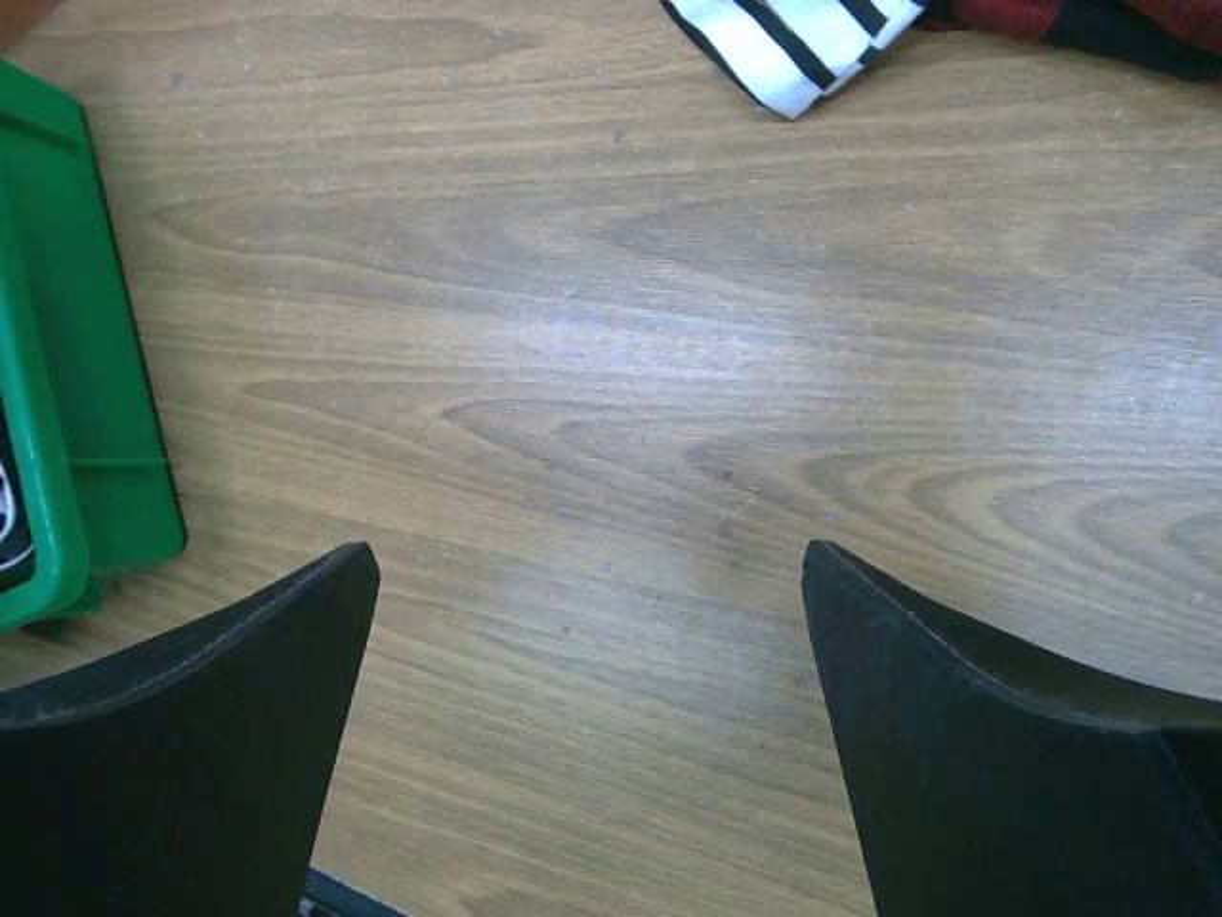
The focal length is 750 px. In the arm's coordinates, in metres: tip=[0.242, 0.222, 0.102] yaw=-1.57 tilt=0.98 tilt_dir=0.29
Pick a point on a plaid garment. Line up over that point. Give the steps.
Plaid garment: at (791, 52)
Spot straight below the gripper: (711, 539)
Offset right in the picture ~ 0.032 m
Offset up in the picture ~ 0.137 m
Picture right, in the arm's axes = (cos(yaw), sin(yaw)) = (cos(-1.57), sin(-1.57)) = (0.001, -1.000)
Picture up, in the arm's axes = (-sin(yaw), cos(yaw)) = (1.000, 0.001)
Move = offset right * picture right + offset up * picture up = 0.032 * (0.001, -1.000) + 0.137 * (1.000, 0.001) = (0.137, -0.032) m
Goal = tip + move = (0.242, 0.222) + (0.137, -0.032) = (0.379, 0.190) m
Distance to move = sqrt(0.137**2 + (-0.032)**2) = 0.141 m
Lined up before moving (within 0.02 m)? 0.141 >= 0.02, so no
